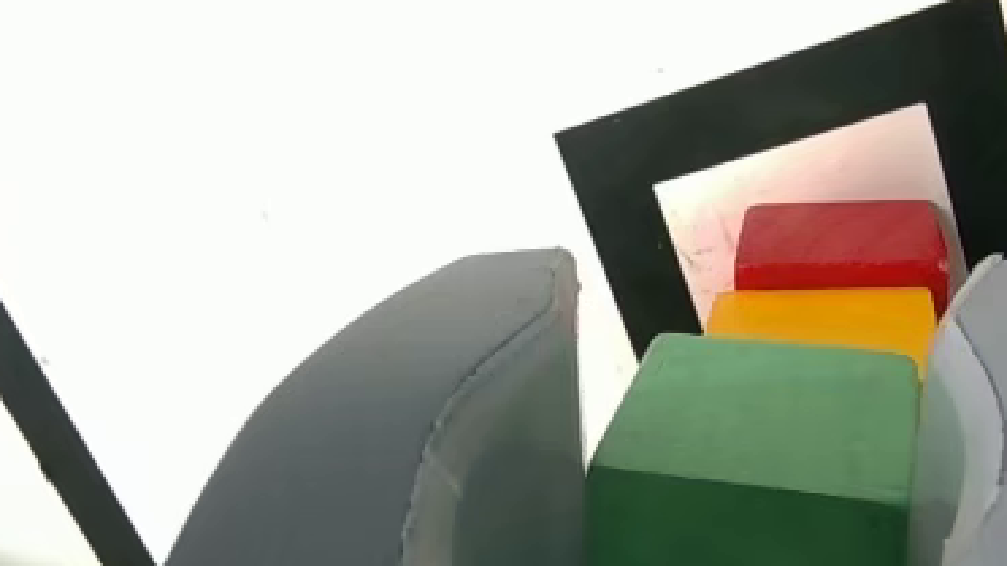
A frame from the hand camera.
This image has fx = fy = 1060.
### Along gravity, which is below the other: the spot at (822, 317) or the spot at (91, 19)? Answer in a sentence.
It's the spot at (91, 19).

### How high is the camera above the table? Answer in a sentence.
It's 23.4cm up.

